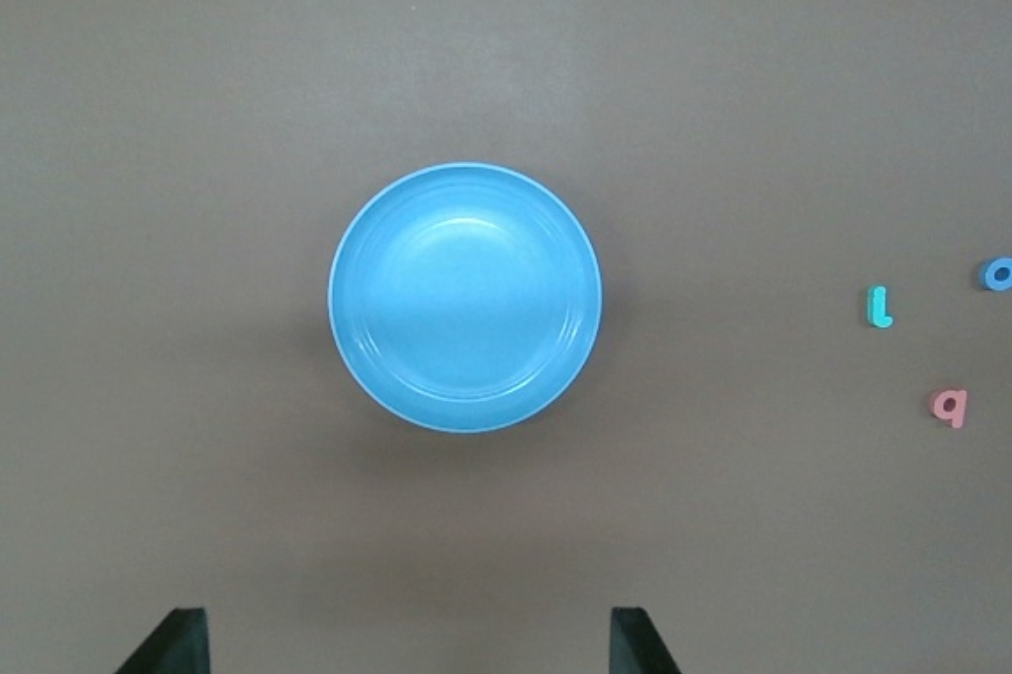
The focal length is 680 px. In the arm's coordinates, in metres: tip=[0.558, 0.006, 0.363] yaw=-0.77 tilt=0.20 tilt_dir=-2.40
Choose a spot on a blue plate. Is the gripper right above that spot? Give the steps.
Blue plate: at (467, 285)
Spot straight below the gripper: (444, 311)
Error right in the image: about 0.018 m
Error up in the image: about 0.019 m
Image right, in the arm's axes = (cos(yaw), sin(yaw)) = (cos(-0.77), sin(-0.77)) = (0.718, -0.696)
Image up, in the arm's axes = (-sin(yaw), cos(yaw)) = (0.696, 0.718)
Move = error right * image right + error up * image up = 0.018 * (0.718, -0.696) + 0.019 * (0.696, 0.718) = (0.026, 0.001) m
Goal = tip + move = (0.558, 0.006) + (0.026, 0.001) = (0.584, 0.007) m
Length of the move = sqrt(0.026^2 + 0.001^2) = 0.026 m
Lined up (within 0.02 m)? 0.026 >= 0.02, so no
